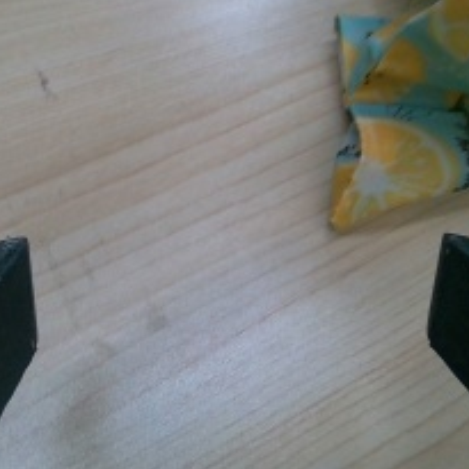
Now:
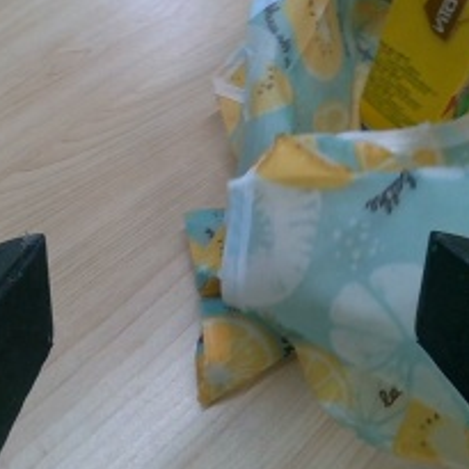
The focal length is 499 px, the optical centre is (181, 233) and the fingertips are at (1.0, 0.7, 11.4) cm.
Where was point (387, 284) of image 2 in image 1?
out of view
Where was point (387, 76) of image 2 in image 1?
out of view
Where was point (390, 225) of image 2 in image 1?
out of view
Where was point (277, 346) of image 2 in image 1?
[459, 167]
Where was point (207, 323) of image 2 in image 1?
[366, 121]
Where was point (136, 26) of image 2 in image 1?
out of view
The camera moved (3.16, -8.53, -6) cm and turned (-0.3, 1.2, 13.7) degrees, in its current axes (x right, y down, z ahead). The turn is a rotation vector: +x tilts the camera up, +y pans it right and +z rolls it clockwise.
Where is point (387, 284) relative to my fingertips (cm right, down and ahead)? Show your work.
Match in image 1: out of view, so can't triangulate
Estimated depth ≈ 15.1 cm
Right of the camera = (x - centre x) × depth / focal length = (387 - 181) × 15.1 / 499 = 6.2 cm
Down from the camera = (y - centre y) × depth / focal length = (284 - 233) × 15.1 / 499 = 1.5 cm
Offset = (right, down, depth) - fingertips = (6.2, 1.5, 15.1) - (1.0, 0.7, 11.4) = (5.2, 0.8, 3.7) cm
Between the fingers? no
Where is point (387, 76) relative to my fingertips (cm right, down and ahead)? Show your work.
Match in image 1: out of view, so can't triangulate
Estimated depth ≈ 21.8 cm
Right of the camera = (x - centre x) × depth / focal length = (387 - 181) × 21.8 / 499 = 9.0 cm
Down from the camera = (y - centre y) × depth / focal length = (76 - 233) × 21.8 / 499 = -6.9 cm
Offset = (right, down, depth) - fingertips = (9.0, -6.9, 21.8) - (1.0, 0.7, 11.4) = (8.0, -7.6, 10.4) cm
Between the fingers? no
